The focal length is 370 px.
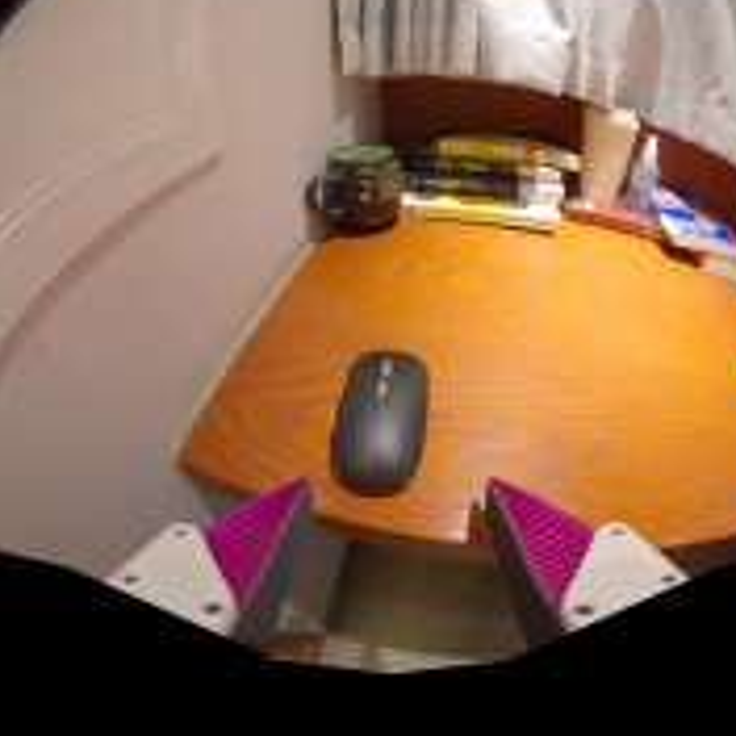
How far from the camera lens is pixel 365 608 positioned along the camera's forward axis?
0.789 metres

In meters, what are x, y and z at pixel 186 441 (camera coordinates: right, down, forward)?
(-0.141, 0.058, 0.254)

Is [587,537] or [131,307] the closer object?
[587,537]

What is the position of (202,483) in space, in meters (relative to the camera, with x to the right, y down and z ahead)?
(-0.131, 0.092, 0.258)

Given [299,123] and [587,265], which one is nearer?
[299,123]

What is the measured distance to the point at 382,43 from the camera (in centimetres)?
33.8

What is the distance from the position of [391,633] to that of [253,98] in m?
1.041

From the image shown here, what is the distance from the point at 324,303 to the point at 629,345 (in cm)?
29.6

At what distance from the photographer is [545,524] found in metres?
0.109

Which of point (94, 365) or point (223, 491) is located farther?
point (223, 491)

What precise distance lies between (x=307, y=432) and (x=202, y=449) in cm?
8.2

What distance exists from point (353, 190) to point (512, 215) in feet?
0.662

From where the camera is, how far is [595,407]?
0.238 m

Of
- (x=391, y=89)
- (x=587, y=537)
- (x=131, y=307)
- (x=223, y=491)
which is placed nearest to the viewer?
(x=587, y=537)

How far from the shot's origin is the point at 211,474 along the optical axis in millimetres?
235

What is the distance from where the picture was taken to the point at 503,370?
0.898ft

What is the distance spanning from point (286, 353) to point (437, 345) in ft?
0.416

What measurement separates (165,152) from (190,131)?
28 millimetres

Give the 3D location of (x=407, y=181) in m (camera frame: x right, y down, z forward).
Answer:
(0.051, -0.253, 0.451)

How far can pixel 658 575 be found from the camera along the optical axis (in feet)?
0.197

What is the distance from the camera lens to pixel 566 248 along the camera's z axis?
1.271 ft

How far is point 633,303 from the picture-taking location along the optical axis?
12.30 inches

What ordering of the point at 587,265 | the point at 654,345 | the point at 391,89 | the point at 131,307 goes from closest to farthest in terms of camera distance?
the point at 131,307 < the point at 654,345 < the point at 587,265 < the point at 391,89
